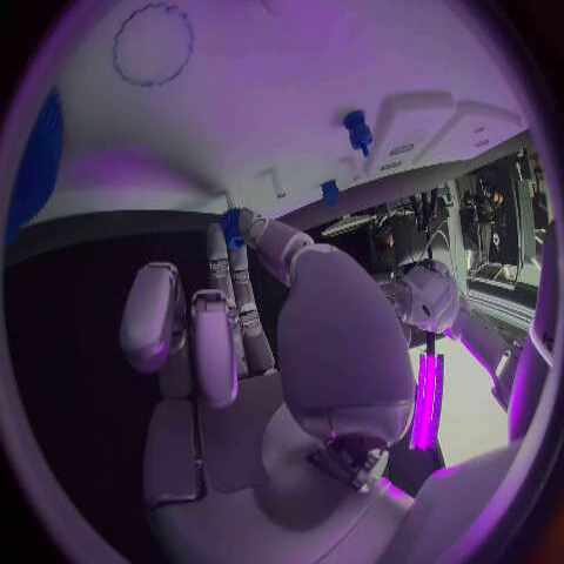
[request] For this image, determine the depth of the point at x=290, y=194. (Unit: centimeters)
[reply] Roughly 19.0 cm from the viewpoint.
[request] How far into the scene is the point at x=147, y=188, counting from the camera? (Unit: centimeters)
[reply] The point at x=147, y=188 sits about 7.2 cm away.
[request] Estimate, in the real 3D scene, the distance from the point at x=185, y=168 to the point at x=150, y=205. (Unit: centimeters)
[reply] ~4.1 cm
